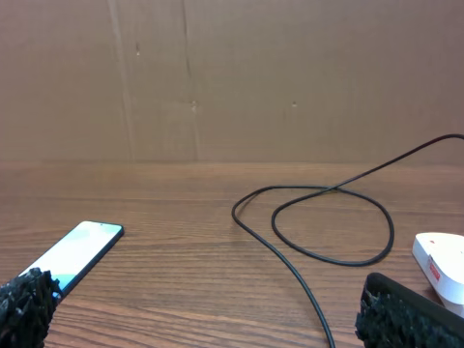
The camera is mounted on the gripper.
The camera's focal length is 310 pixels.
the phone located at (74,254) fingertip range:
357 millimeters.
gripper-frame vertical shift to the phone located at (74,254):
Down by 190 millimeters.
